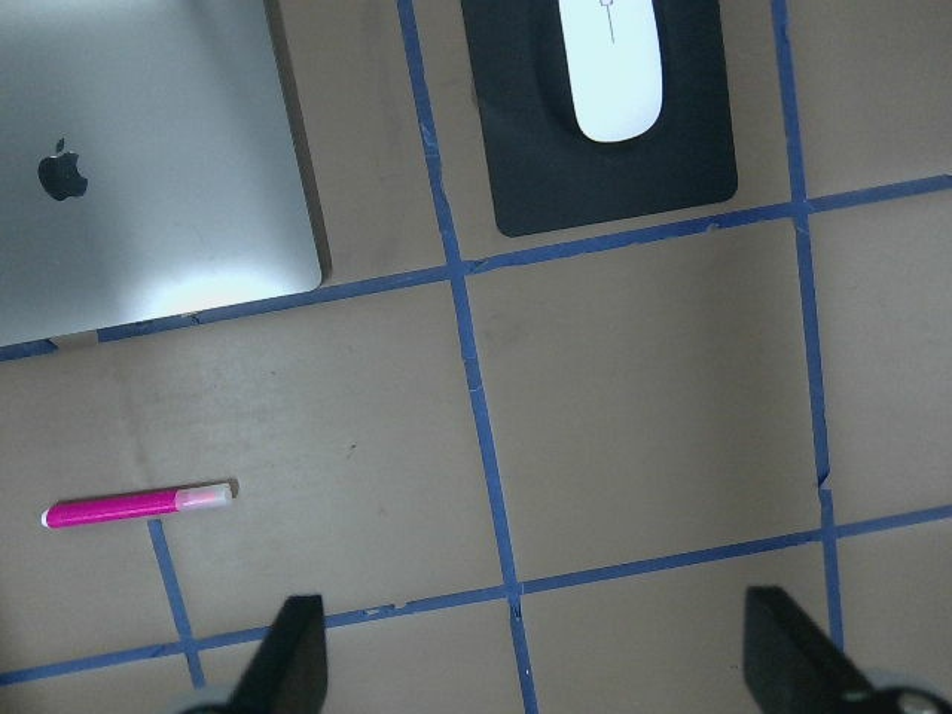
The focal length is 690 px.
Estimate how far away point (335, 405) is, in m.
0.49
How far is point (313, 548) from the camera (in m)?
0.51
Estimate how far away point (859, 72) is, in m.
0.46
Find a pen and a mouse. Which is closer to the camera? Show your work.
Pen: pixel (137, 506), depth ≈ 49.2 cm
Mouse: pixel (612, 73), depth ≈ 44.5 cm
Comparison: 44.5 < 49.2
Closer: mouse
